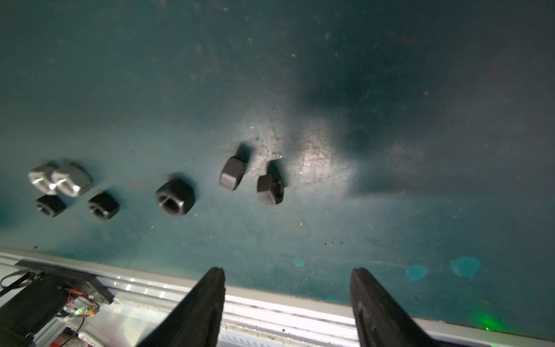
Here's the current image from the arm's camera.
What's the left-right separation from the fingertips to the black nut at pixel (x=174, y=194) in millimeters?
79 mm left
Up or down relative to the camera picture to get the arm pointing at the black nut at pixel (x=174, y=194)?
up
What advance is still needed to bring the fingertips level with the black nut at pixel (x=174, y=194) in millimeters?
55 mm
